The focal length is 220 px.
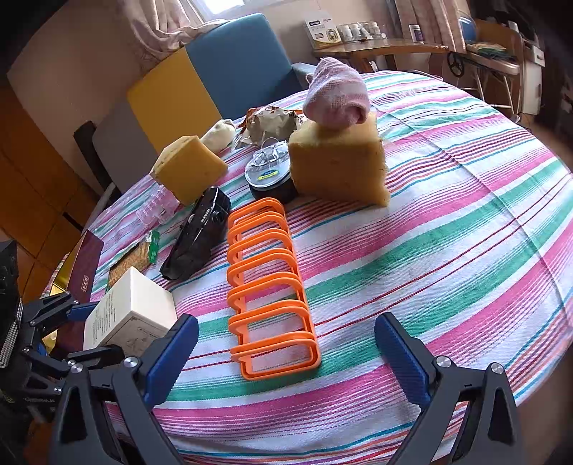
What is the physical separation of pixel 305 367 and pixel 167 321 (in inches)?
4.34

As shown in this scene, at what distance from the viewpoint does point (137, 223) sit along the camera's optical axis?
12.64 inches

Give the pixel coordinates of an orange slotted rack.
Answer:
(269,286)

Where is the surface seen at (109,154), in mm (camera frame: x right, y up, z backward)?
(-961, 529, -824)

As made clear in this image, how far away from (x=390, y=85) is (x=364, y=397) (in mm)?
442

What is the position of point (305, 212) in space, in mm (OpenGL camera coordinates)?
(16, 32, -176)

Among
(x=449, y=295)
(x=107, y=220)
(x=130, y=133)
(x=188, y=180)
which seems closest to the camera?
(x=449, y=295)

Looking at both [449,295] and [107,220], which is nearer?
[449,295]

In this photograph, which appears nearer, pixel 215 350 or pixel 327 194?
pixel 215 350

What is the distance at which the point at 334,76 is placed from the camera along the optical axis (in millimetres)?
109

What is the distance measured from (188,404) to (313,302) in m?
0.115

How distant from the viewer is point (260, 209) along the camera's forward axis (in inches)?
6.87

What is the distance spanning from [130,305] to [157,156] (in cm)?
106.0

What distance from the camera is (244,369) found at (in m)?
0.117

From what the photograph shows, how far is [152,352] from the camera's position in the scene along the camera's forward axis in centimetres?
7.3

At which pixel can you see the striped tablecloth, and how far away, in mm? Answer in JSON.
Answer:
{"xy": [448, 222], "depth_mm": 121}

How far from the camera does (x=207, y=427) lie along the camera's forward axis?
103mm

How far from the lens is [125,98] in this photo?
2.157 ft

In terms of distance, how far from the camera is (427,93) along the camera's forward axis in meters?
0.228
